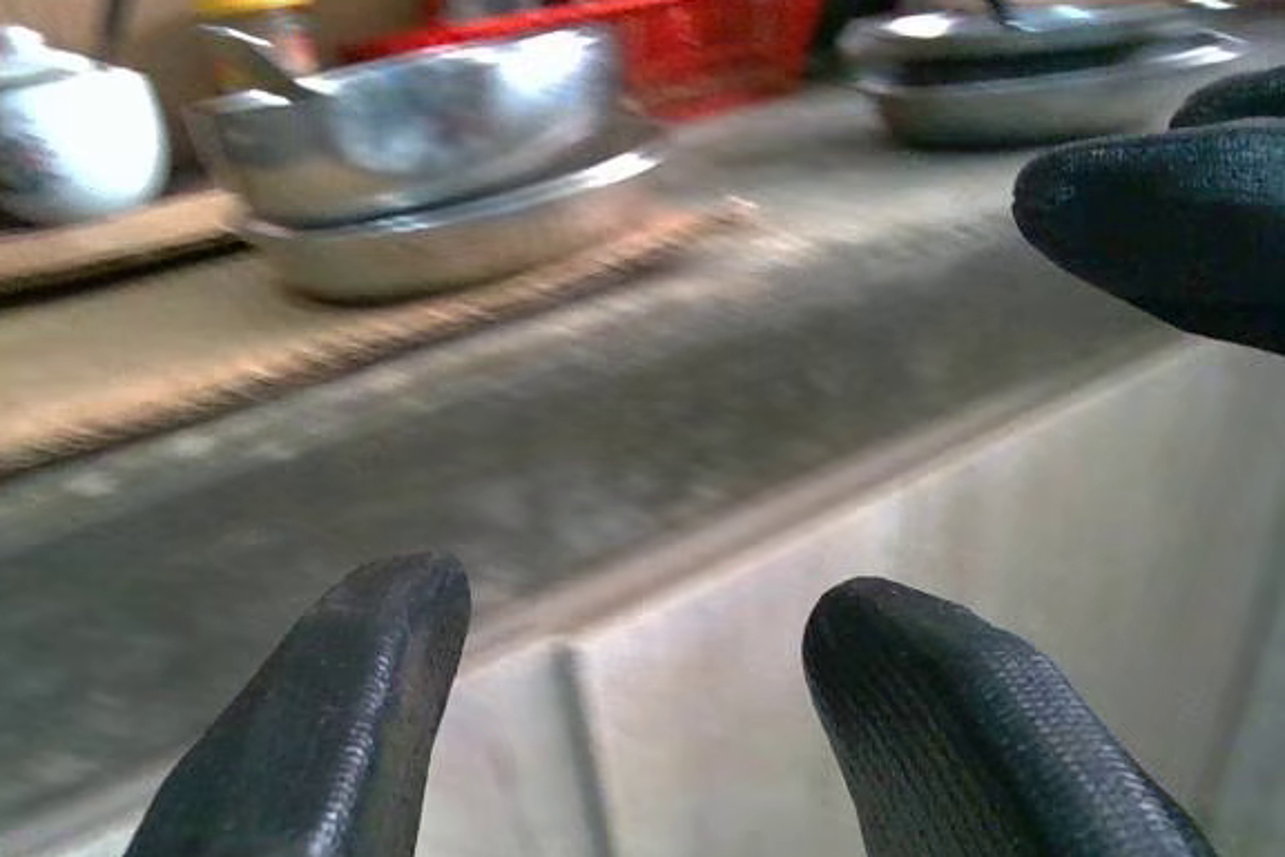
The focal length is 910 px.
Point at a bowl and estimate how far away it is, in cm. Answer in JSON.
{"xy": [440, 123], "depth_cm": 28.5}
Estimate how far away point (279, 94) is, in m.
0.270
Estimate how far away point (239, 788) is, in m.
0.061
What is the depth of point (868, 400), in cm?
34.8
